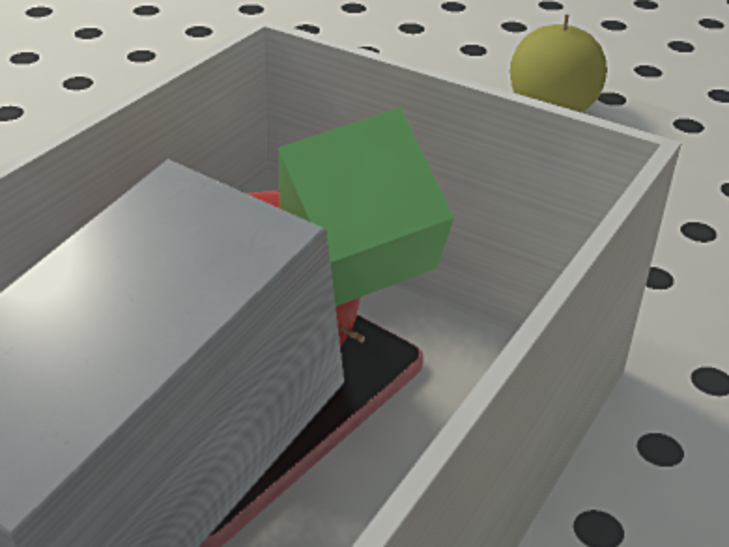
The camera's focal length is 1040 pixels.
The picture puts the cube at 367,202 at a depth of 35.8 centimetres.
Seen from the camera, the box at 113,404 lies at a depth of 27.3 centimetres.
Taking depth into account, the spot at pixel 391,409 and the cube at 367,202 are 12.2 centimetres apart.
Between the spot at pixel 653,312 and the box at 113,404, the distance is 31.7 centimetres.
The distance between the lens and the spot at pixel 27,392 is 27.7 centimetres.
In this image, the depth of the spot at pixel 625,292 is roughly 41.0 centimetres.
